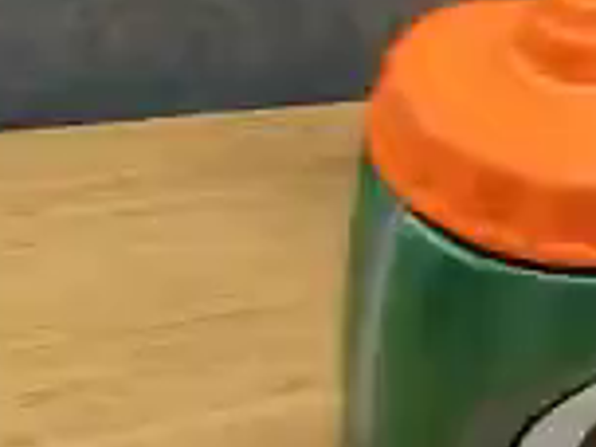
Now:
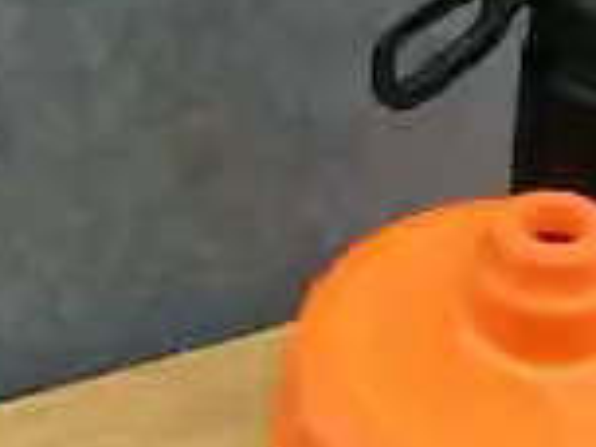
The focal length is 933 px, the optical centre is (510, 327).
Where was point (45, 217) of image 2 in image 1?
out of view
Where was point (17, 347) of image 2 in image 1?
[59, 78]
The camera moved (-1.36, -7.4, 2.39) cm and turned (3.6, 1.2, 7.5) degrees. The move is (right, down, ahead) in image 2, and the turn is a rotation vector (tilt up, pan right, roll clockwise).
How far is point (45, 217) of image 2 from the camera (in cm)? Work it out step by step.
Same point in image 1: out of view, so can't triangulate
Estimated depth: about 41.5 cm
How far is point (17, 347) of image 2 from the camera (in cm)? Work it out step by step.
Same point in image 1: (59, 78)
Lens distortion: small
Without the rotation = (59, 78) rotated by (-3.6, -1.2, -7.5) degrees = (16, 199)
Shift in y = 199 - 347 = -148 px
Pixels from centre = 199 - 327 = -128 px
Depth = (focal length * move down - pixels from centre * move ahead) / shift = (933 * (-7.4) - (-128) * 2.39) / (-148) = (-6904.2 - (-305.92)) / (-148) = -6598.28 / (-148) = 44.6 cm
